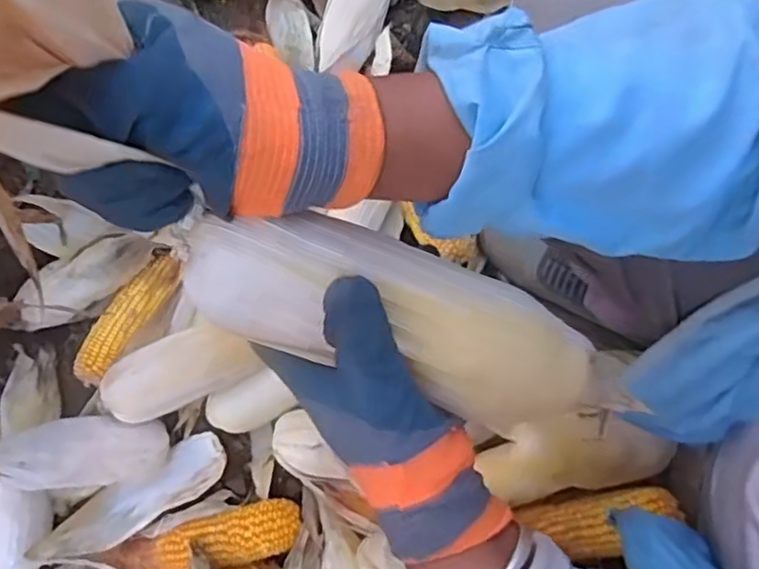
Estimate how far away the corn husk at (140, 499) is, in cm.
64.6
